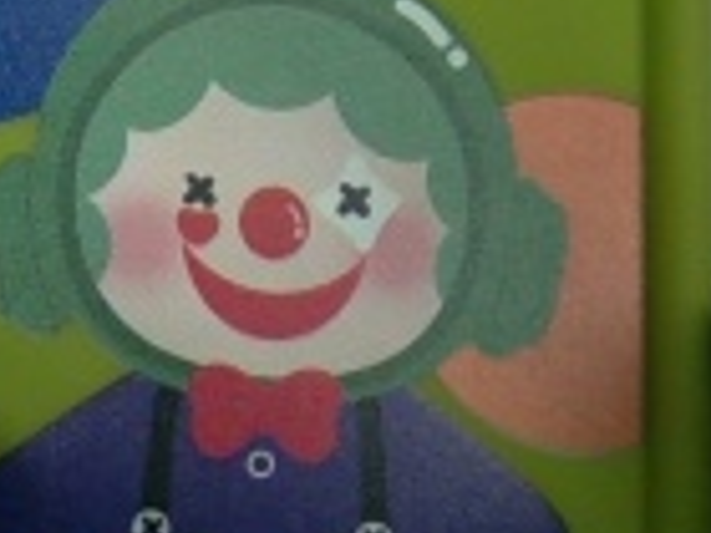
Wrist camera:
Question: Give the depth of the surface at (698, 388) relative to the camera.
A) 1.8 centimeters
B) 3.9 centimeters
C) 8.5 centimeters
D) 18.5 centimeters
Answer: C

Question: In the actual world, the surface at (332, 454) is how far from the surface at (48, 500) in centimeters?
Answer: 2.1 centimeters

Question: What's the depth to the surface at (708, 139)?
A) 5.0 centimeters
B) 8.7 centimeters
Answer: B

Question: Q: distance between the surface at (698, 388) and the surface at (104, 7)?
A) 2.0 centimeters
B) 5.1 centimeters
C) 3.2 centimeters
Answer: B

Question: Checking: how far is the surface at (154, 520) from the surface at (708, 139)?
A) 2.8 centimeters
B) 4.9 centimeters
Answer: B

Question: What is the depth value of the surface at (104, 7)?
A) 12.1 centimeters
B) 8.1 centimeters
Answer: B

Question: From where this photo was taken, how far away is the surface at (154, 520)?
A) 4.4 centimeters
B) 7.8 centimeters
Answer: B

